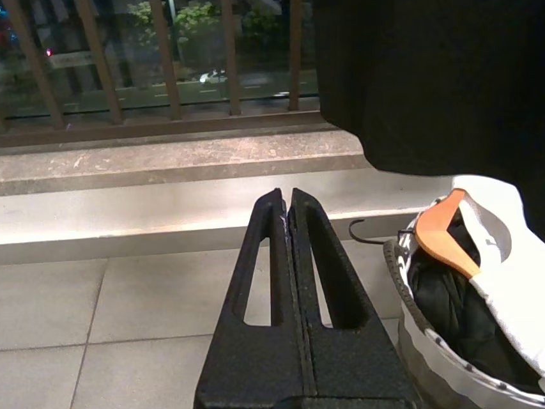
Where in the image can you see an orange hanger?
(440, 237)

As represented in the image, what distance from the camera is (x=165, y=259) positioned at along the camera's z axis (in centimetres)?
101.7

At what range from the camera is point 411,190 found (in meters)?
1.00

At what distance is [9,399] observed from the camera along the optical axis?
2.546ft

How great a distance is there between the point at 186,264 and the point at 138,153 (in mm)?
288

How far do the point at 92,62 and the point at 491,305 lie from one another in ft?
2.65

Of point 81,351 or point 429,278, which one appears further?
point 81,351

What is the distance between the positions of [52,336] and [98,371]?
14.5 cm

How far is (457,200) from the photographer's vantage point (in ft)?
2.20

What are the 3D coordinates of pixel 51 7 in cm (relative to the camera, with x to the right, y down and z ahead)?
(-39.7, -35.5, 74.8)

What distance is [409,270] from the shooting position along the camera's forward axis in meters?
0.62

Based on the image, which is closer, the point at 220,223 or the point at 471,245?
the point at 471,245

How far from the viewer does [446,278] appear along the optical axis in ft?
1.99

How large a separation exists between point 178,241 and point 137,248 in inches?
4.03

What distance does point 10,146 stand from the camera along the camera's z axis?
87.8cm

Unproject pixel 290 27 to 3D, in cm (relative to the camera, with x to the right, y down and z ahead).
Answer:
(3.5, -33.6, 81.0)

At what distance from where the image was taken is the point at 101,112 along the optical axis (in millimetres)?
894
